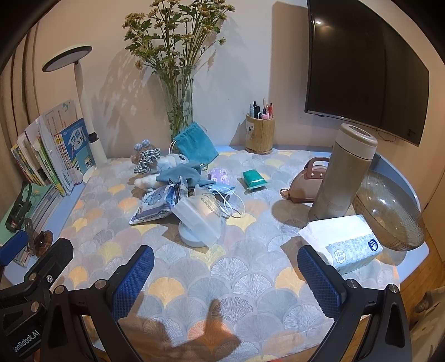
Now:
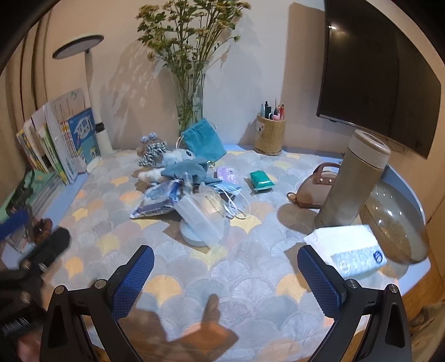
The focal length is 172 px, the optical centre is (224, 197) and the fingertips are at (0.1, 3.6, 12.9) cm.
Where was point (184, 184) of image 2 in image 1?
[180, 188]
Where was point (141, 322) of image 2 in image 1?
[144, 324]
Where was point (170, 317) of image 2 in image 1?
[175, 317]
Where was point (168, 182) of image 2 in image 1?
[163, 187]
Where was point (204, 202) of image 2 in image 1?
[200, 204]
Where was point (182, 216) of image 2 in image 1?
[180, 218]
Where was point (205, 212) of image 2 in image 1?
[201, 214]
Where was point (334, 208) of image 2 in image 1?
[326, 201]
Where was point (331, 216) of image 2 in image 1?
[324, 208]
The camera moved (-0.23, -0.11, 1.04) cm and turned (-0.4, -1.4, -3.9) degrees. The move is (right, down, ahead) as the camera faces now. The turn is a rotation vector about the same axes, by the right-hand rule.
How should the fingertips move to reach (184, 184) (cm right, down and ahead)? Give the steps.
Same point in image 1: (180, 188)
Lens distortion: small
Corrected for the turn = (180, 188) rotated by (0.4, 1.4, 3.9) degrees = (185, 184)
Shift in x = 185 − 184 = 1 px, too small to triangulate
Depth ≈ 25.7 cm
Right of the camera = (x − centre x) × depth ÷ focal length = (184 − 224) × 25.7 ÷ 172 = -6.0 cm
Down from the camera = (y − centre y) × depth ÷ focal length = (184 − 197) × 25.7 ÷ 172 = -1.9 cm
Offset = (right, down, depth) − fingertips = (-6.0, -1.9, 25.7) − (0.1, 3.6, 12.9) = (-6.1, -5.5, 12.8) cm
Is that point where the fingertips would close? no
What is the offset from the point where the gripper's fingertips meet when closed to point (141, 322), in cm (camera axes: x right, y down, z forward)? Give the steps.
Same point in image 1: (144, 324)
Lens distortion: too large to triangulate
Depth ≈ 16.3 cm
Right of the camera ≈ -11.1 cm
Down from the camera ≈ 16.8 cm
Offset = (right, down, depth) − fingertips = (-11.1, 16.8, 16.3) − (0.1, 3.6, 12.9) = (-11.2, 13.2, 3.4) cm
Is that point where the fingertips would close? no
